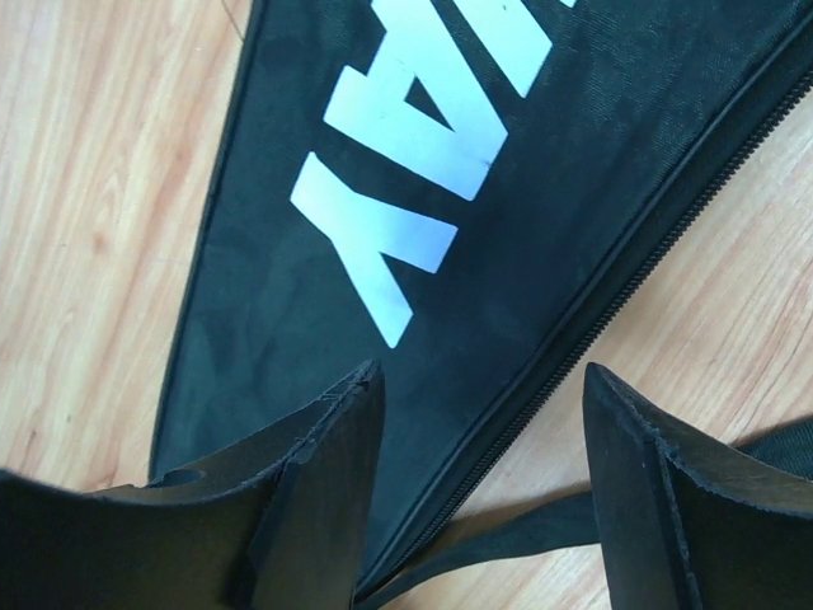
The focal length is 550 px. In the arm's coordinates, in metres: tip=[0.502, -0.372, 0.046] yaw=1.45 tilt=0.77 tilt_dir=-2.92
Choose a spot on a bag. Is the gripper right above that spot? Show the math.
Bag: at (480, 149)
Going straight down, the gripper lands at: (502, 357)
Error right in the picture ≈ -0.006 m
Error up in the picture ≈ 0.061 m
Picture right, in the arm's axes = (cos(yaw), sin(yaw)) = (cos(1.45), sin(1.45)) = (0.121, 0.993)
Picture up, in the arm's axes = (-sin(yaw), cos(yaw)) = (-0.993, 0.121)
Move = error right · picture right + error up · picture up = -0.006 · (0.121, 0.993) + 0.061 · (-0.993, 0.121) = (-0.061, 0.001) m
Goal = tip + move = (0.502, -0.372) + (-0.061, 0.001) = (0.441, -0.371) m
Length of the move = √((-0.061)² + 0.001²) = 0.061 m
Lined up (within 0.02 m)? 0.061 ≥ 0.02, so no
